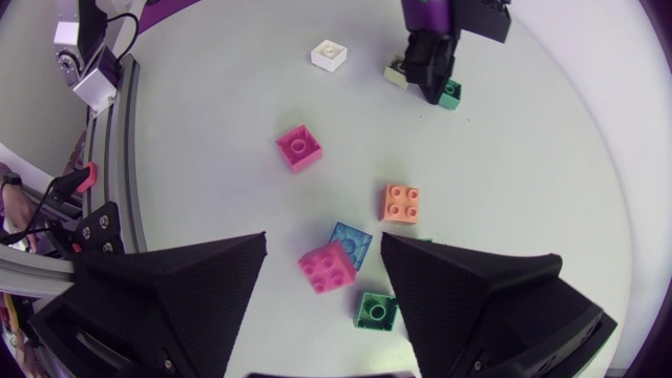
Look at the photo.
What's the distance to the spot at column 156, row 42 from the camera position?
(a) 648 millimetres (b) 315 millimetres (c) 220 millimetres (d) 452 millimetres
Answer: (b)
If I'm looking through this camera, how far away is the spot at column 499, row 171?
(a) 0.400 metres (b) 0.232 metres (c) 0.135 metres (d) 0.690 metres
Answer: (b)
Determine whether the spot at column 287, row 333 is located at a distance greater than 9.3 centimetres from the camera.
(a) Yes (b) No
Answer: (a)
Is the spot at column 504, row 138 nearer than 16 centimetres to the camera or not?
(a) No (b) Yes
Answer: (a)
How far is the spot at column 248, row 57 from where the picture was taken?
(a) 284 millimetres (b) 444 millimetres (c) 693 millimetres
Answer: (a)
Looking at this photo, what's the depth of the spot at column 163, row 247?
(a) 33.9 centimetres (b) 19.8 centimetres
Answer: (b)
